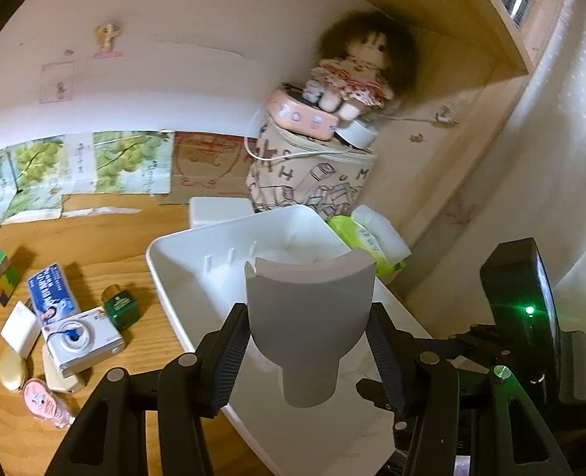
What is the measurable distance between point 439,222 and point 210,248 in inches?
14.24

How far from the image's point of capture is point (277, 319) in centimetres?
9.8

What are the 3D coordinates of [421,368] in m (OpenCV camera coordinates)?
(0.040, 0.041, 0.067)

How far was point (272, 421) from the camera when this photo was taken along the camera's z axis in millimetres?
229

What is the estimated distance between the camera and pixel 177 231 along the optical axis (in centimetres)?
38.1

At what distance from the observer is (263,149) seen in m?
0.423

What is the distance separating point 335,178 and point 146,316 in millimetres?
359

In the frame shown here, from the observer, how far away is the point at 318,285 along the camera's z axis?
94mm

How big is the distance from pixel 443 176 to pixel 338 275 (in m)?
0.347

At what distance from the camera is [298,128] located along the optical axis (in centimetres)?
37.3

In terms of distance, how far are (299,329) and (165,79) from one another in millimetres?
421

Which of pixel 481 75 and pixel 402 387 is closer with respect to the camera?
pixel 402 387

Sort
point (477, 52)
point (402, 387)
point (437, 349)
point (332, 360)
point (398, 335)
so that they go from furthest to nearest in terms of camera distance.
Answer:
point (477, 52) → point (437, 349) → point (332, 360) → point (398, 335) → point (402, 387)

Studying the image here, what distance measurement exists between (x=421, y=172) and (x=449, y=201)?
0.068m

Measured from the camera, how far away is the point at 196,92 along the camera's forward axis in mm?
362

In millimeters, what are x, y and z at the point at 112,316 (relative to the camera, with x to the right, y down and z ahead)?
(-195, 83, 218)

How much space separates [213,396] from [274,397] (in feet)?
0.748

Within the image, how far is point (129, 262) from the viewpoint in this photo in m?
0.310

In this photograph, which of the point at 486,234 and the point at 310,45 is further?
the point at 310,45

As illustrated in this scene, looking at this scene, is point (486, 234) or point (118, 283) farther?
point (486, 234)

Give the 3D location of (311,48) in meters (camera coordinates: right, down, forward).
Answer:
(0.028, -0.338, 0.372)

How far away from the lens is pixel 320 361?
10.7cm

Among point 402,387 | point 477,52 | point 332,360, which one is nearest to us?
point 402,387
